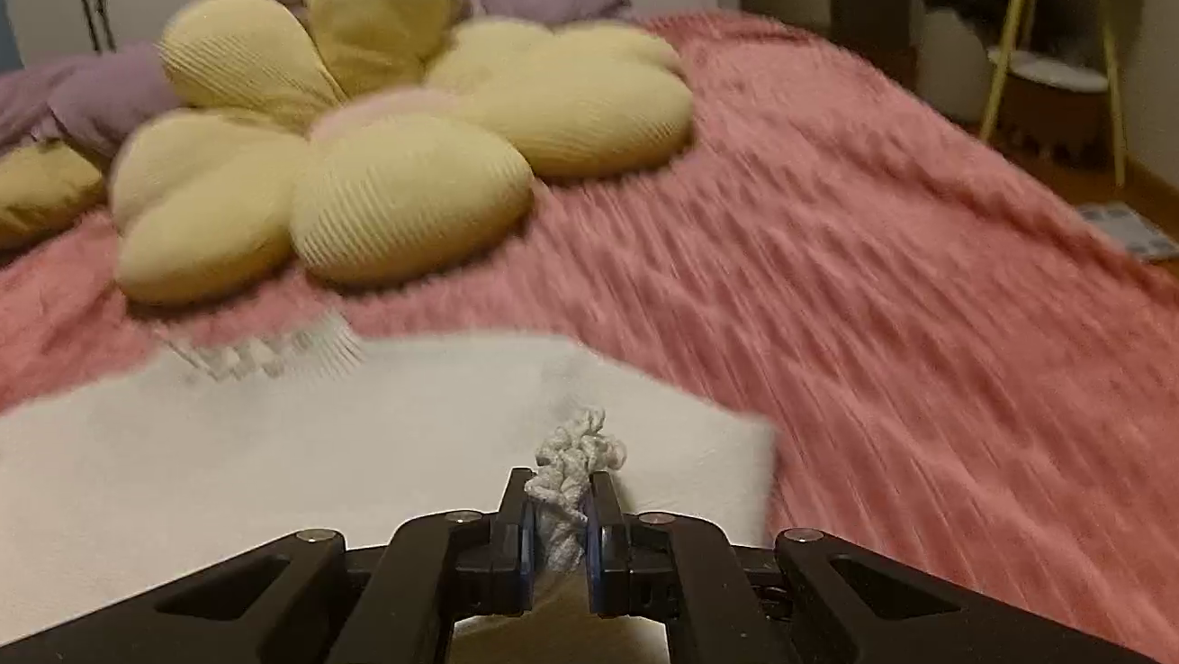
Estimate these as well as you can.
Operator: At what distance from the camera does the pink ribbed bedspread seen at x=1001, y=404 appear (cm)?
Robot: ~22.1 centimeters.
Operator: How wide is the yellow pillow seen at x=401, y=196 from the gripper's point of view (cm)?
Robot: ~15.2 centimeters.
Operator: Depth to the yellow pillow seen at x=401, y=196, please. Give it in cm.
Robot: ~37.5 centimeters.
